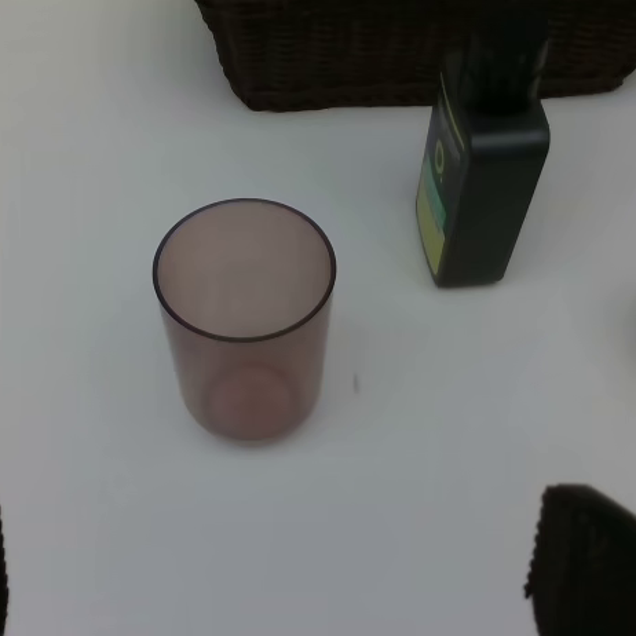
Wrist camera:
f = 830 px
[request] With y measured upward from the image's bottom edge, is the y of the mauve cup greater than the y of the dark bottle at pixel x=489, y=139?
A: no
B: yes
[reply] A: no
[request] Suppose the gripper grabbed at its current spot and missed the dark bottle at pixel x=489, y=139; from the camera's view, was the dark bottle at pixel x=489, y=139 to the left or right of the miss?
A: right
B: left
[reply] A: right
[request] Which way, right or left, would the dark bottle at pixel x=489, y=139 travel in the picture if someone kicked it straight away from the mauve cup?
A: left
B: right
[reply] B: right
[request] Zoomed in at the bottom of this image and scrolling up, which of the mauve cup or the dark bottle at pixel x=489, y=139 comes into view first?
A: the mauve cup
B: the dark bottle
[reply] A: the mauve cup
